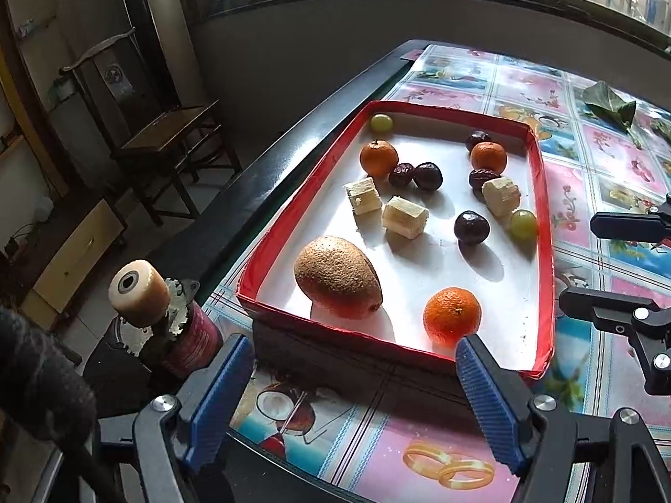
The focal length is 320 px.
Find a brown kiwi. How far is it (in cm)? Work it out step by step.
Pixel: (336, 276)
Endpoints: (306, 245), (373, 312)
Span in the image = sqrt((373 - 306)^2 + (312 - 245)^2) = 95 px
Real span: about 6.1 cm
Depth = focal length * real span / span in the image = 320 * 6.1 / 95 = 20.5 cm
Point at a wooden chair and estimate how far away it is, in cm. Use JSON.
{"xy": [165, 138], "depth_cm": 109.6}
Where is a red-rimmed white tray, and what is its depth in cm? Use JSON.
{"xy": [545, 232], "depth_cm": 22.2}
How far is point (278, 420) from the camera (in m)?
0.176
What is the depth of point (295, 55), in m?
1.410
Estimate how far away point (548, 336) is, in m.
0.166
